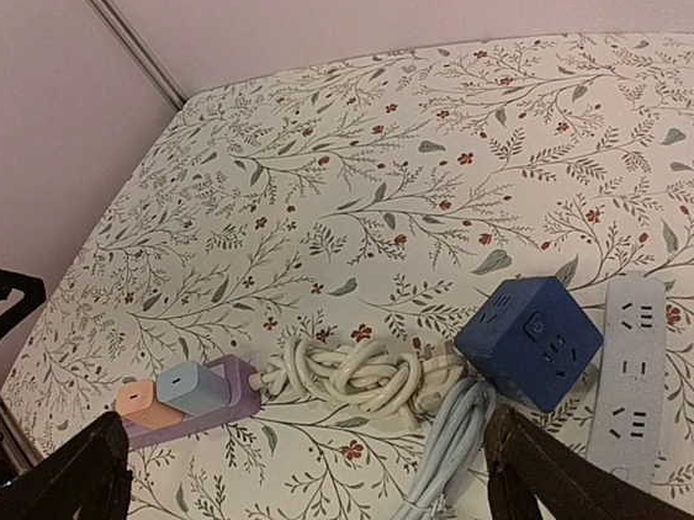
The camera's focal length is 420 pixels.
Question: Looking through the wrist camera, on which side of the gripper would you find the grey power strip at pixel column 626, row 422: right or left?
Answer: right

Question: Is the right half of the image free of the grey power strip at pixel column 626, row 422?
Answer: no

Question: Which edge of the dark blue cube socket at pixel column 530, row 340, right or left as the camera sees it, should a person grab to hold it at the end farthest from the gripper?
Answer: right

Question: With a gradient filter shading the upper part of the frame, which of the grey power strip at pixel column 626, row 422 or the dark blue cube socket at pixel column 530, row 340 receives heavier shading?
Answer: the dark blue cube socket

